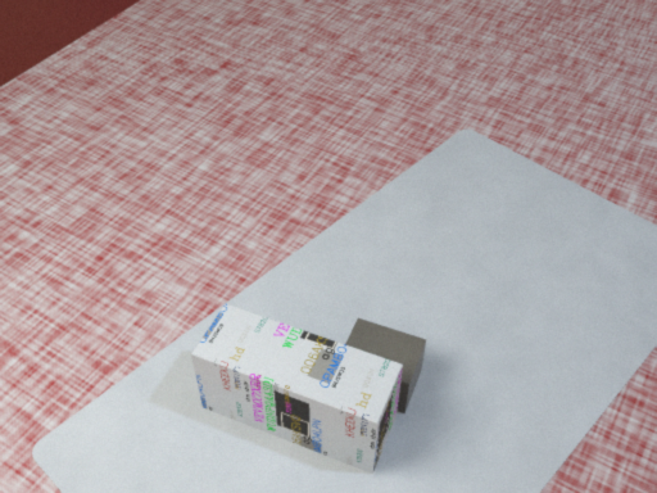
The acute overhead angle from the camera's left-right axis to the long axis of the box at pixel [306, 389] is 23 deg.
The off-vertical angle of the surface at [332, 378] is 90 deg.
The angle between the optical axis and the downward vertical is 44 deg.
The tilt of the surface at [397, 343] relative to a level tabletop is 0 deg.
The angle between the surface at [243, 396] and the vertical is 0 deg.
